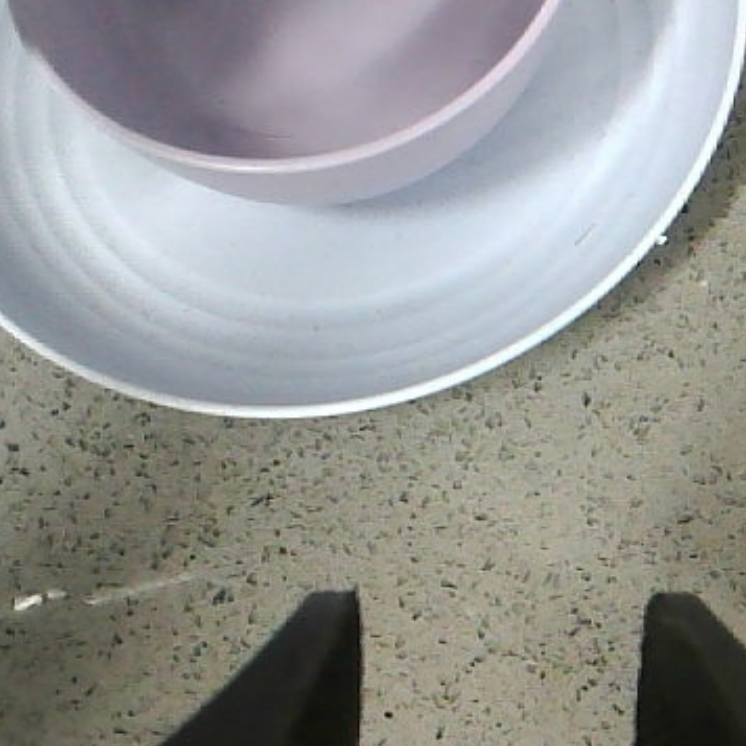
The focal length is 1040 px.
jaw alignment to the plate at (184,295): left 3.2 inches and up 0.2 inches
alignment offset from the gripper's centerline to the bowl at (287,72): left 2.3 inches and up 2.3 inches
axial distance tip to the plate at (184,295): 6.2 inches
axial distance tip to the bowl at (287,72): 7.7 inches
